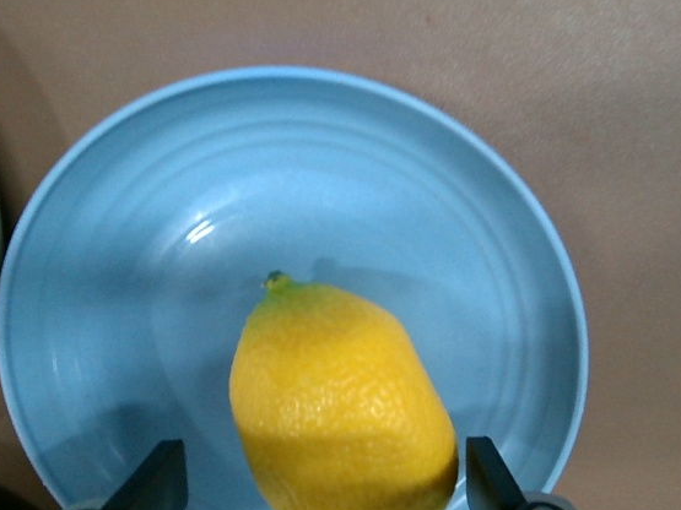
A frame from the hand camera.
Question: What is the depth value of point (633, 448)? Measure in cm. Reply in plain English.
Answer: Looking through the camera, point (633, 448) is about 18.0 cm away.

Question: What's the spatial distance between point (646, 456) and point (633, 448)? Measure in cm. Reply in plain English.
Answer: Measured in 3D, the distance from point (646, 456) to point (633, 448) is 0.6 cm.

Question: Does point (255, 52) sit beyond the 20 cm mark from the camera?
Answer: nope

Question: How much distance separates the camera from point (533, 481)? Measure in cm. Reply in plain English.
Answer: Relative to the camera, point (533, 481) sits at a depth of 16.1 cm.

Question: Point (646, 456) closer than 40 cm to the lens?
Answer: yep

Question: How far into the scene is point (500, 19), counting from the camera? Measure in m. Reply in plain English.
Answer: In camera coordinates, point (500, 19) has a depth of 0.156 m.

